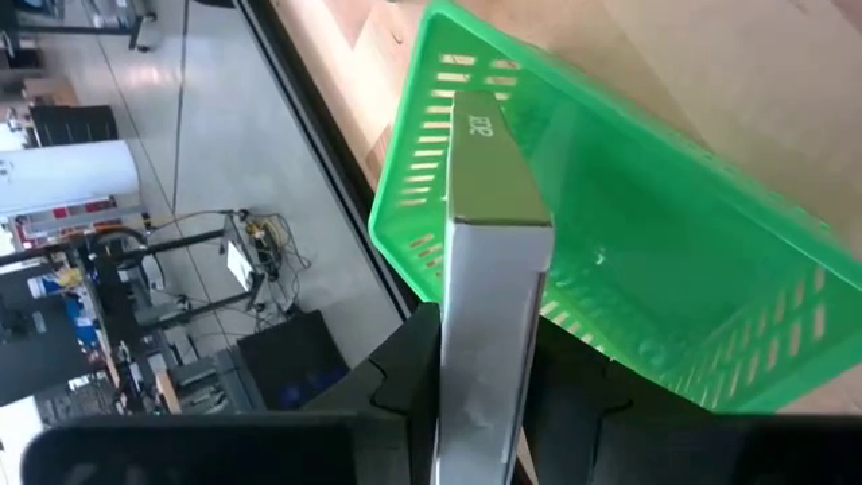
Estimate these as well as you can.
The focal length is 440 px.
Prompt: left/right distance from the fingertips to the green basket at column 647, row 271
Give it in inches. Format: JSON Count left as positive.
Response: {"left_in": -3.0}

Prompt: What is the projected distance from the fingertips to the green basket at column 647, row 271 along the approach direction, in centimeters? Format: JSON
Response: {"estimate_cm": 6.8}

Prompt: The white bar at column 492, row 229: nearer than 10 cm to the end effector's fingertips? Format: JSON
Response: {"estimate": true}

